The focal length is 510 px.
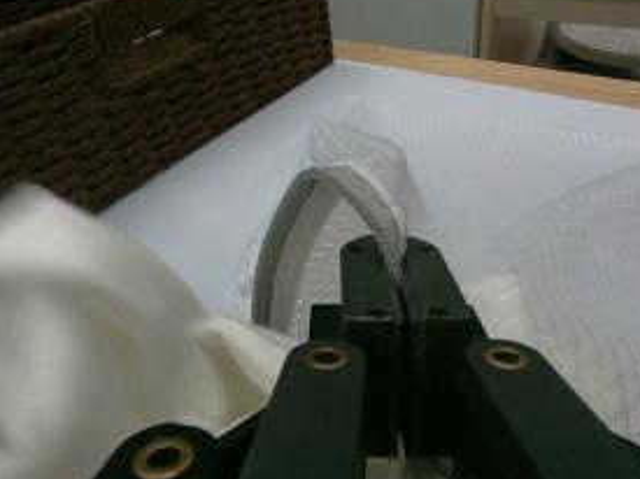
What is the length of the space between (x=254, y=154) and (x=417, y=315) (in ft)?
1.007

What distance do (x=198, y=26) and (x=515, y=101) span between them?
0.789 ft

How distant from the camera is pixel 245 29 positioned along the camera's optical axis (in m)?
0.384

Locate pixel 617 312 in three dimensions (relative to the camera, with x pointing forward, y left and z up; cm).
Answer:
(21.9, -13.3, -3.3)

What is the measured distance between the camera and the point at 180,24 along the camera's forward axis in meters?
0.343

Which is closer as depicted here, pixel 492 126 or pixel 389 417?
pixel 389 417

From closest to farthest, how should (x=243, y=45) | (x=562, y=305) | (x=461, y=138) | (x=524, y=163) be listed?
(x=562, y=305), (x=524, y=163), (x=461, y=138), (x=243, y=45)

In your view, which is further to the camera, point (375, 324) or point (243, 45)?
point (243, 45)

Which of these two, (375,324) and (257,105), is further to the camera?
(257,105)

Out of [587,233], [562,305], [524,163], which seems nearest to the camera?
[562,305]

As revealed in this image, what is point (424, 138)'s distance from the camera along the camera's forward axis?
35.8 centimetres

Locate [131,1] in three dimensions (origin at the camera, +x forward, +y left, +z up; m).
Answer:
(0.311, 0.114, 0.145)

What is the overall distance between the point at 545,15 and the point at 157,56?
1.218 metres

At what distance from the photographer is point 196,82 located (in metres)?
0.367

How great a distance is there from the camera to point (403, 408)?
0.085m

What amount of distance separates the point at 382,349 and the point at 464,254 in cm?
19.3

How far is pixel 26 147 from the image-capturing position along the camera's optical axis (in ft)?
0.952

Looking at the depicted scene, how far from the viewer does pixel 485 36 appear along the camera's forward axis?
4.433 feet

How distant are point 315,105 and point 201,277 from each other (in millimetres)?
204

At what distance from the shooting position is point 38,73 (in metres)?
0.283

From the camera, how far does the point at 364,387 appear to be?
2.58 inches

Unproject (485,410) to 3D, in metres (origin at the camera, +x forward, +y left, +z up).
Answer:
(0.062, -0.021, -0.022)

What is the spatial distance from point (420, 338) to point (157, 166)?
31.8 centimetres
